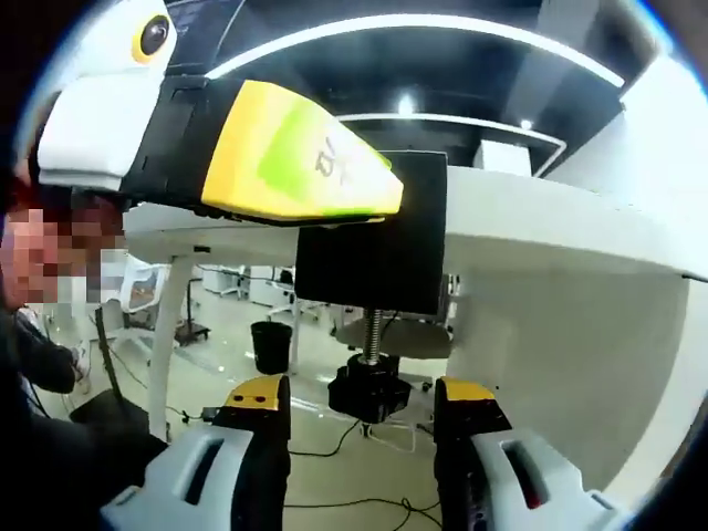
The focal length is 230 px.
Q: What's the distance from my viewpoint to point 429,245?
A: 6.5 cm
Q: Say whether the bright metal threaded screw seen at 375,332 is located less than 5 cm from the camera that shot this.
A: no
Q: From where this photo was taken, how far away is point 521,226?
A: 6.0 cm
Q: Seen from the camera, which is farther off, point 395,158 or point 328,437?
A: point 328,437
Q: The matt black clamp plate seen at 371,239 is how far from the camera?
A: 6.8 cm
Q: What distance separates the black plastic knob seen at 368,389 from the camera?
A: 8.5 cm
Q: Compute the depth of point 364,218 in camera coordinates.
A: 6.0 cm
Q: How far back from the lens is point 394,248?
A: 6.7 cm
